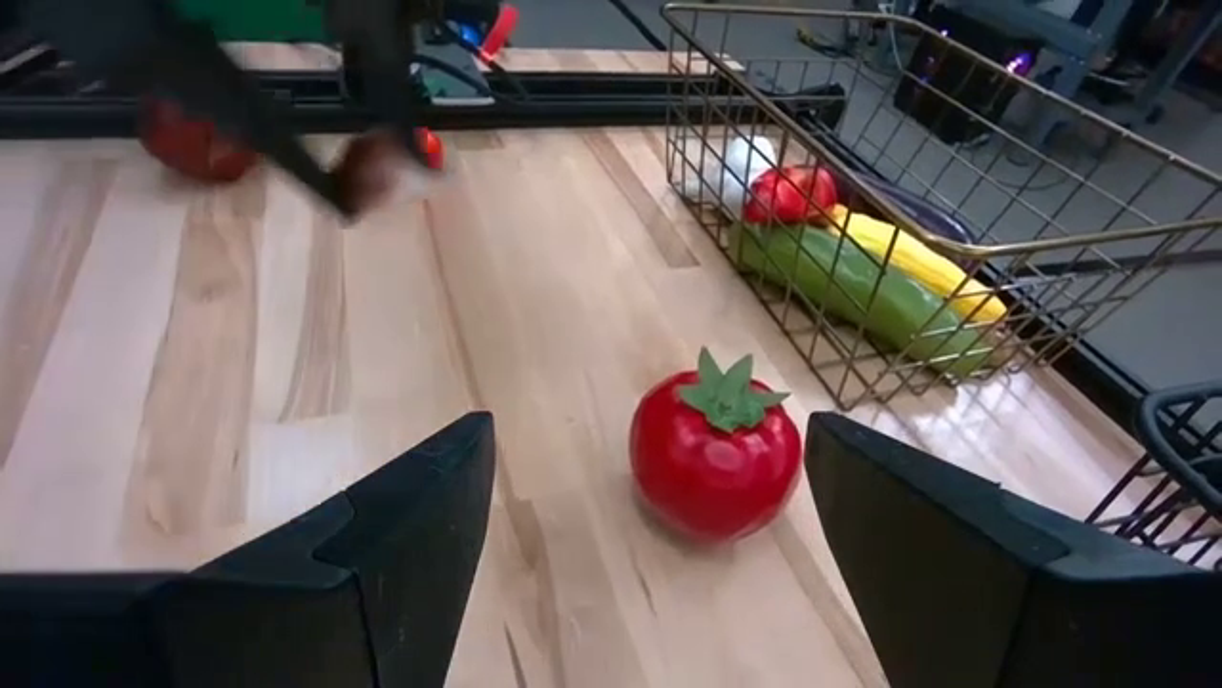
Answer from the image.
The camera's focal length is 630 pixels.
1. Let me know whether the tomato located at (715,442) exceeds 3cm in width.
yes
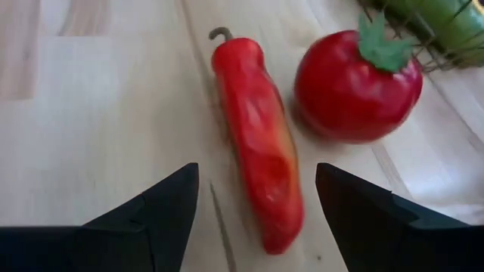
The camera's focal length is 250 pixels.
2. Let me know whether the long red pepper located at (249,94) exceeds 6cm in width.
no
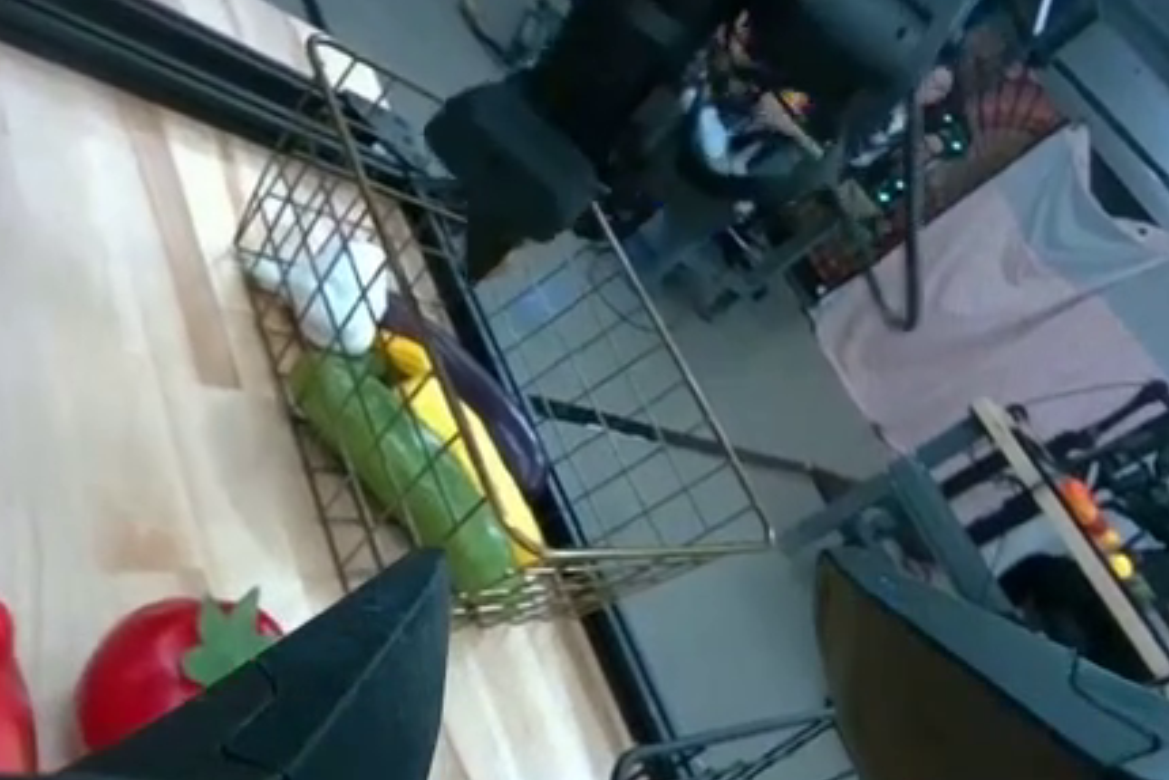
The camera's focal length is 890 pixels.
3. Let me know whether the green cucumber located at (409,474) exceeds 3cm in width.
yes
